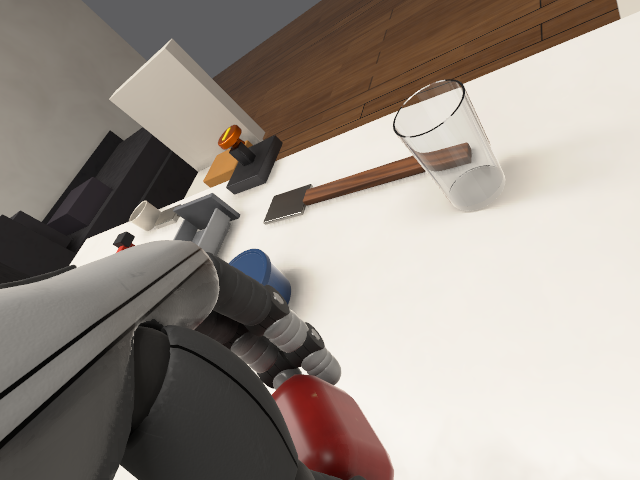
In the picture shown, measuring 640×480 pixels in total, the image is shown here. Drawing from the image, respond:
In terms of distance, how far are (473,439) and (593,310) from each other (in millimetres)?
132

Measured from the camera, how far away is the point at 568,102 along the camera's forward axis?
0.42 meters

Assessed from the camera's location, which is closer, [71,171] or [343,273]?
[343,273]

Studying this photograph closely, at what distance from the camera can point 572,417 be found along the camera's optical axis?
0.27 m

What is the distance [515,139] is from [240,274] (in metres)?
0.40

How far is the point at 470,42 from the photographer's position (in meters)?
2.04

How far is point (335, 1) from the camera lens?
12.736ft

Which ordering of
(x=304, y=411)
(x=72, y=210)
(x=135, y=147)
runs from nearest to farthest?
(x=304, y=411) < (x=72, y=210) < (x=135, y=147)

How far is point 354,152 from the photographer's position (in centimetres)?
62.8

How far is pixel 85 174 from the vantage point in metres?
3.34

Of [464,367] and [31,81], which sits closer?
[464,367]

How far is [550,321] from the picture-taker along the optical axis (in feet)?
1.02

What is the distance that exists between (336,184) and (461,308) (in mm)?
285

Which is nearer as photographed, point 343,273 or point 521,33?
point 343,273

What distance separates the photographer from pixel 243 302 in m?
0.15

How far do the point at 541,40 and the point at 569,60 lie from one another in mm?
1563

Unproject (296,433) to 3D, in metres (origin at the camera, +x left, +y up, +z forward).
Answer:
(0.008, -0.068, 0.140)

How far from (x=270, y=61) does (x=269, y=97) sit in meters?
0.86

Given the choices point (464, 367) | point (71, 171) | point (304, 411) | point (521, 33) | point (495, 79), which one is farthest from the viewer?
point (71, 171)

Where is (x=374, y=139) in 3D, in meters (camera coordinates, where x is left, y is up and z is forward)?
(-0.084, 0.154, 0.613)

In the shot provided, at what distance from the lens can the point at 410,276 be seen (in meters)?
0.42

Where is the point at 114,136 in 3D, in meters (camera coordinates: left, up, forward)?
(1.840, 0.927, 3.572)

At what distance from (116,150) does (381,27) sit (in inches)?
95.13
